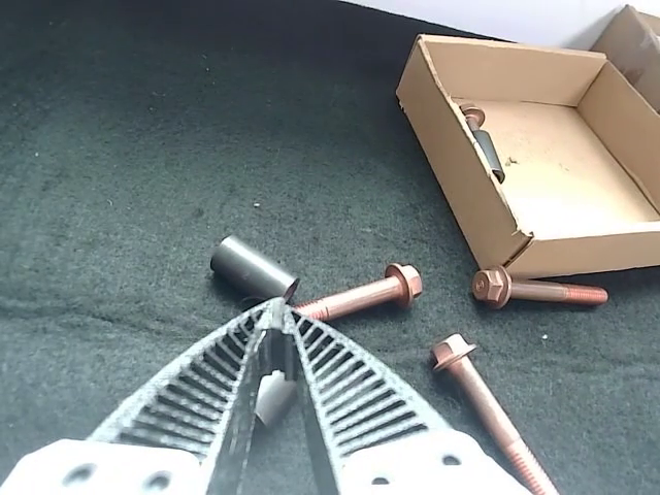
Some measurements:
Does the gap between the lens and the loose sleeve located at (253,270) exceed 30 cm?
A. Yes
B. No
B.
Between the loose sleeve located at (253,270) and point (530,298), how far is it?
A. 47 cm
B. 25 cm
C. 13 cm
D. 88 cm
C.
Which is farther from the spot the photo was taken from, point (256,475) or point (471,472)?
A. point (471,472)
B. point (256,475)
B.
